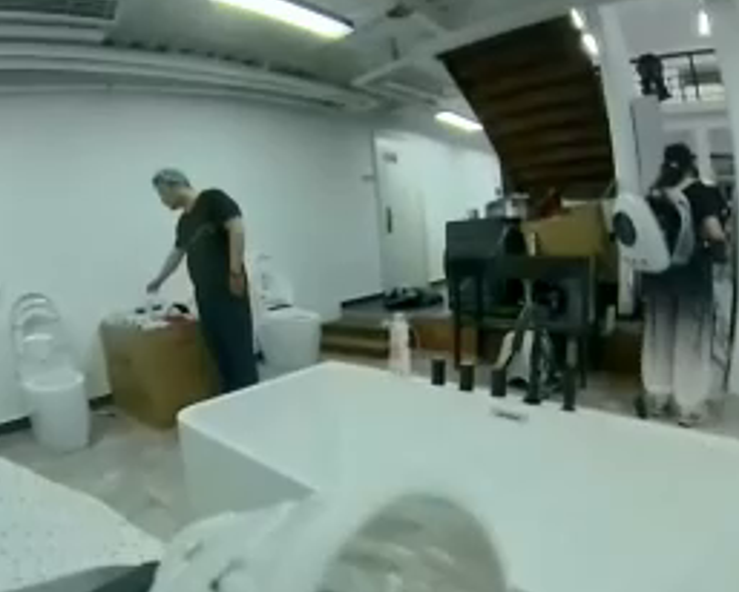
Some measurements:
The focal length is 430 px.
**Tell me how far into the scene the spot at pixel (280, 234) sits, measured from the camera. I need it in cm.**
Approximately 449.3 cm.

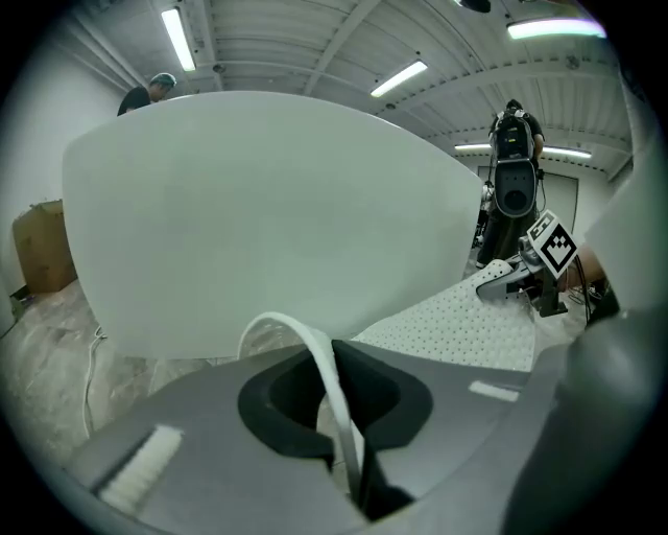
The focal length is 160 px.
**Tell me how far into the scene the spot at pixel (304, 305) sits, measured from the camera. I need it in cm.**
Approximately 40.1 cm.

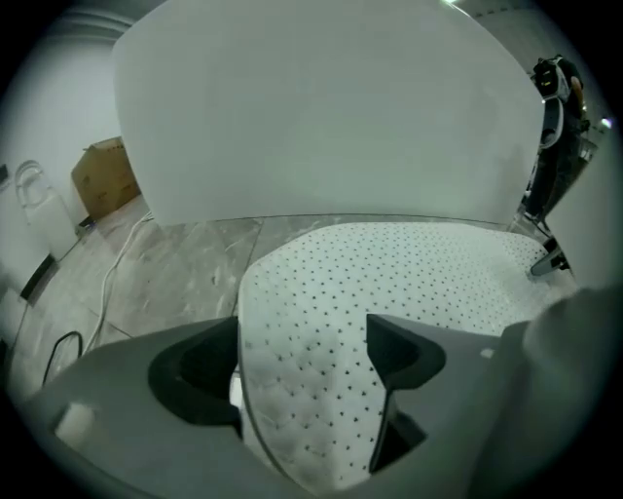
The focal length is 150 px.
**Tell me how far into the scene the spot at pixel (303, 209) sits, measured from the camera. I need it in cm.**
Approximately 34.3 cm.

